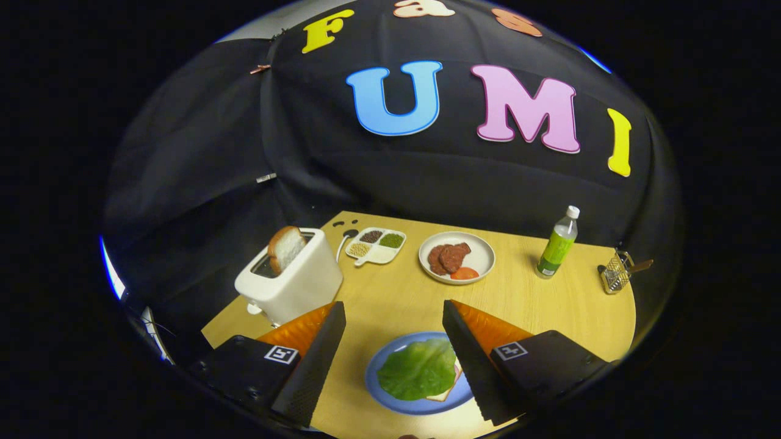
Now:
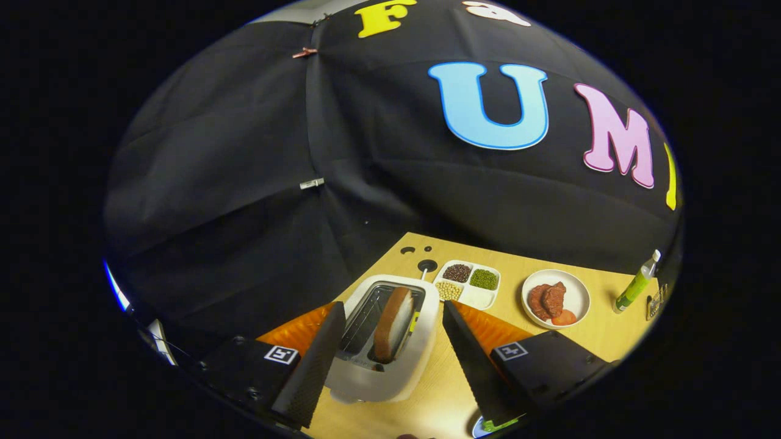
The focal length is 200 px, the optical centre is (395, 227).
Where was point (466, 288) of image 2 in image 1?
[374, 247]
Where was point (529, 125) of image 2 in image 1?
[422, 112]
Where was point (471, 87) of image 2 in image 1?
[376, 88]
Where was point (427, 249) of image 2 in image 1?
[354, 221]
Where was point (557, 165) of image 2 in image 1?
[453, 141]
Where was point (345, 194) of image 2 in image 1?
[293, 184]
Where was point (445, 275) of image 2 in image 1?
[361, 239]
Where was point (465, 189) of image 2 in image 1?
[379, 171]
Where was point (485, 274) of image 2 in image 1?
[393, 237]
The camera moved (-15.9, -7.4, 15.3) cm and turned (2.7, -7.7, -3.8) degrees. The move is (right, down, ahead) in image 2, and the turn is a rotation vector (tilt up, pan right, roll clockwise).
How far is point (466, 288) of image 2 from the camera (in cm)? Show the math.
Same point in image 1: (374, 247)
Lens distortion: too large to triangulate
Depth by eye ≈ 42.7 cm
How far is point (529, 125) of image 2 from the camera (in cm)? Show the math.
Same point in image 1: (422, 112)
Lens distortion: too large to triangulate
Depth by eye ≈ 36.4 cm
